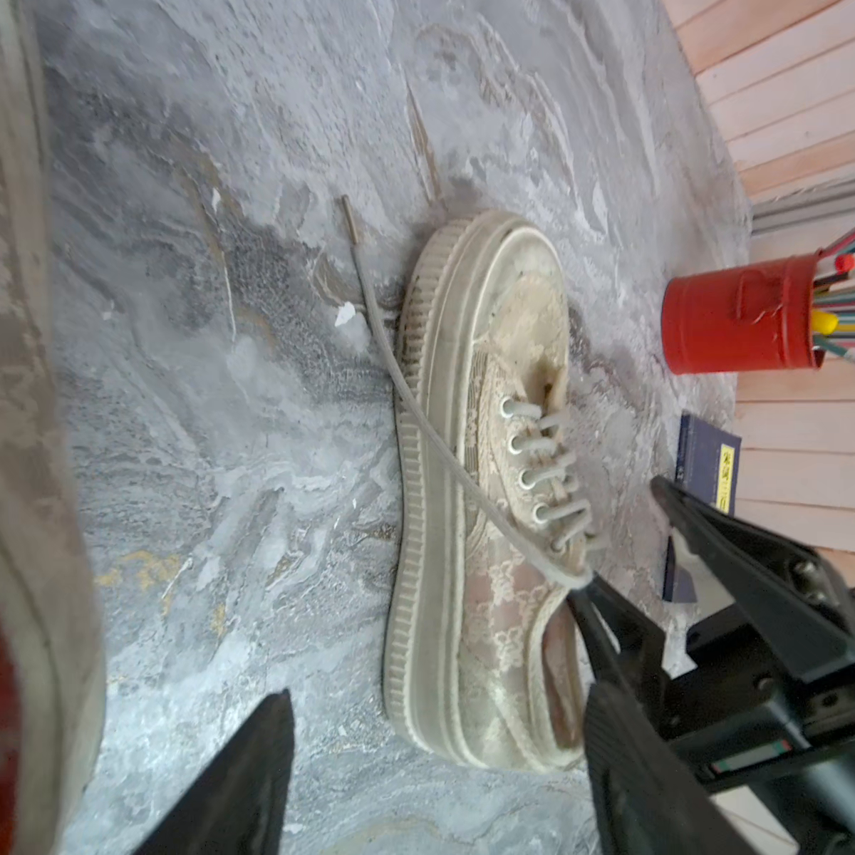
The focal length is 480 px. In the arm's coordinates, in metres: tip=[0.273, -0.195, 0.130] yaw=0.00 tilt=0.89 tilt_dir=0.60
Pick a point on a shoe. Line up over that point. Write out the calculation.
Shoe: pixel (483, 681)
Going straight down, the gripper lands at: (216, 582)
Gap right in the picture ≈ 0.083 m
Gap up in the picture ≈ -0.044 m
Picture right, in the arm's axes = (cos(yaw), sin(yaw)) = (cos(0.00), sin(0.00)) = (1.000, 0.000)
Picture up, in the arm's axes = (-sin(yaw), cos(yaw)) = (0.000, 1.000)
Move = gap right * picture right + gap up * picture up = 0.083 * (1.000, 0.000) + (-0.044) * (0.000, 1.000) = (0.083, -0.044) m
Target = tip + move = (0.273, -0.195) + (0.083, -0.044) = (0.356, -0.239) m
Distance to move = sqrt(0.083^2 + (-0.044)^2) = 0.094 m
Lined up to begin with (within 0.02 m)? 0.094 >= 0.02, so no
